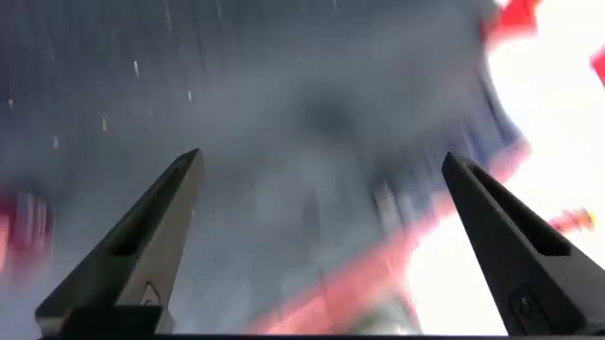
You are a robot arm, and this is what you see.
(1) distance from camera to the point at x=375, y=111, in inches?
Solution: 16.0 inches
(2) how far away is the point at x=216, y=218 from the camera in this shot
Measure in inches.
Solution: 12.6 inches
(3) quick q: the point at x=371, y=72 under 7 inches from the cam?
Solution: No
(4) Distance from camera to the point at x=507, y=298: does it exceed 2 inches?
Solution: Yes
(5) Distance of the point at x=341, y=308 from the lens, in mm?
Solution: 301 millimeters
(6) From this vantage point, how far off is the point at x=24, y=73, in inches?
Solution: 11.1 inches
